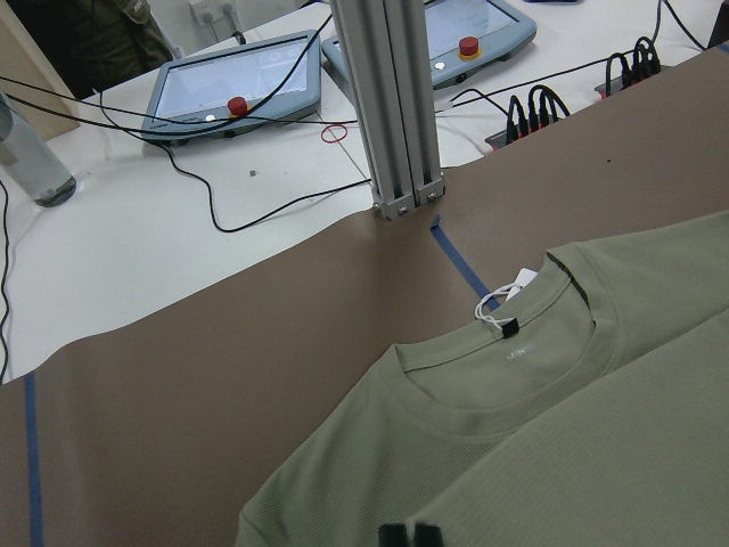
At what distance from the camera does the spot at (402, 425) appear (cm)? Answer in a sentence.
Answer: Relative to the camera, the spot at (402, 425) sits at a depth of 39.1 cm.
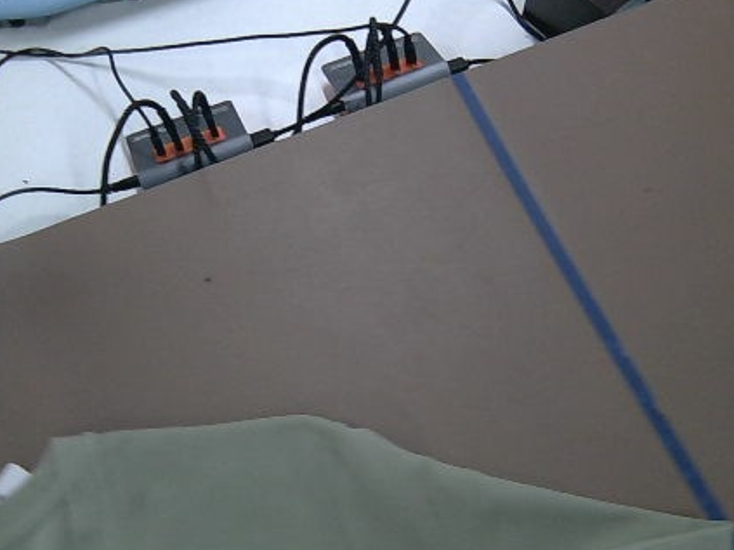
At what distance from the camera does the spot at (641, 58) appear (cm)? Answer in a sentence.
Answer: Relative to the camera, the spot at (641, 58) sits at a depth of 57.9 cm.
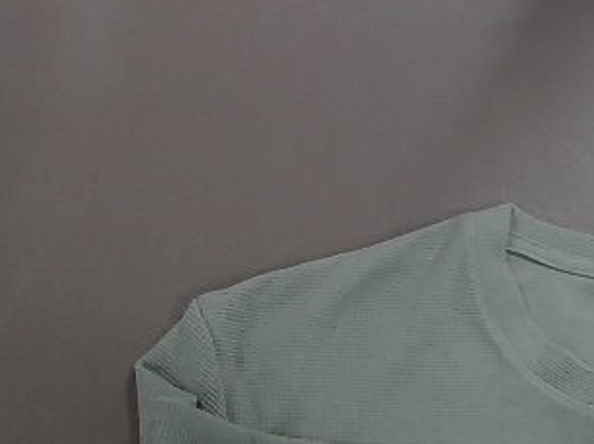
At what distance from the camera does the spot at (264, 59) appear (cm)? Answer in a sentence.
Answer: Relative to the camera, the spot at (264, 59) sits at a depth of 48.2 cm.
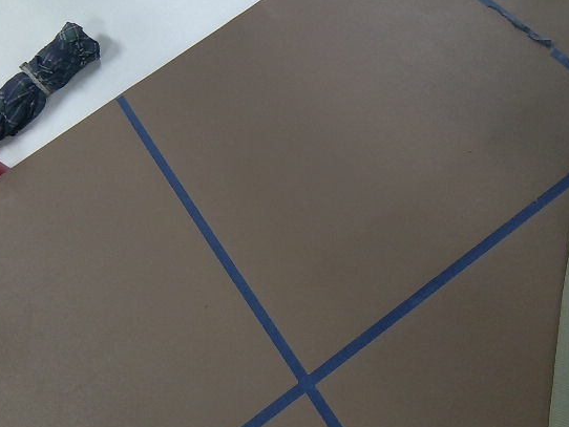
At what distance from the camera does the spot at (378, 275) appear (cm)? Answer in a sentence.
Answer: Relative to the camera, the spot at (378, 275) sits at a depth of 45.1 cm.
